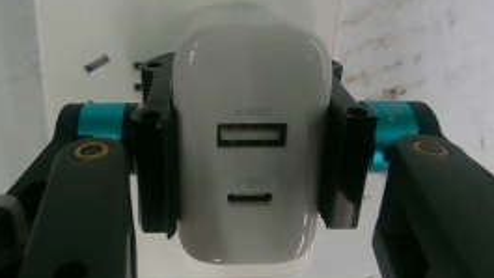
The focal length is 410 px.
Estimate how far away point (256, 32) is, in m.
0.07
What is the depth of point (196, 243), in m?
0.07
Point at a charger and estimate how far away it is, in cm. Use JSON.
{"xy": [248, 157], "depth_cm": 6.9}
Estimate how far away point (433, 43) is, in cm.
14.9
